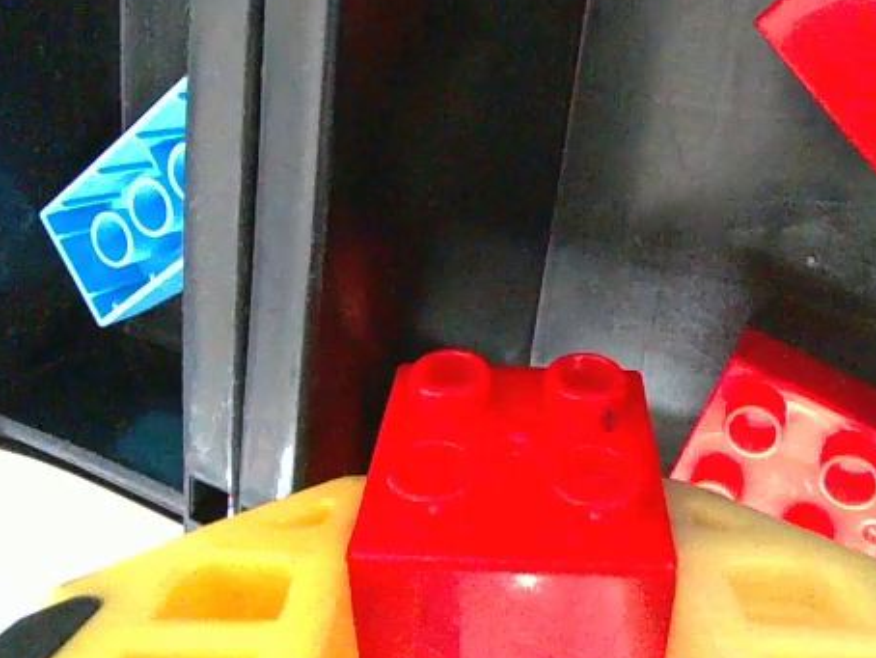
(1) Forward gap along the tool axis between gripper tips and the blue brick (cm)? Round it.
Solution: 9 cm ahead.
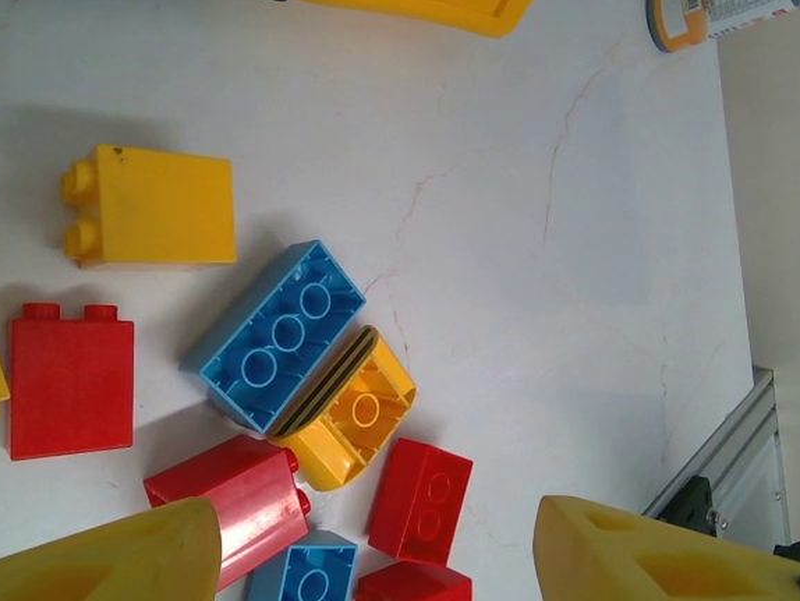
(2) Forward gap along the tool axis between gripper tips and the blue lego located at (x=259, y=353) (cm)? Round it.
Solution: 9 cm ahead.
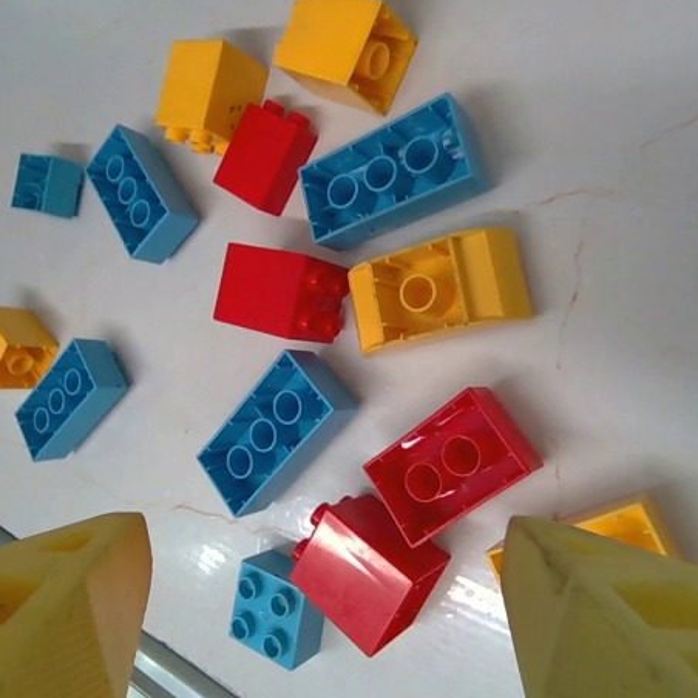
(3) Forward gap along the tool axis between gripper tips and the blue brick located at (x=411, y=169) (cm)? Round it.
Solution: 14 cm ahead.
